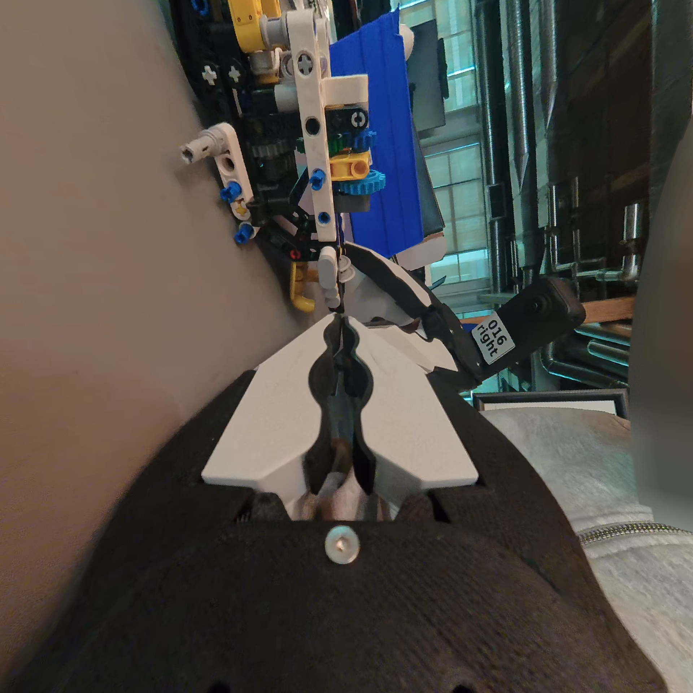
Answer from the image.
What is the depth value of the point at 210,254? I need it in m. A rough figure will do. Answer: 0.11 m
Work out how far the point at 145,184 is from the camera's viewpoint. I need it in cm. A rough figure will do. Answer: 8 cm
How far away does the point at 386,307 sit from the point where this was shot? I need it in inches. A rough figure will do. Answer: 9 in
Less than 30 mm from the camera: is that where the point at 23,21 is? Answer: No
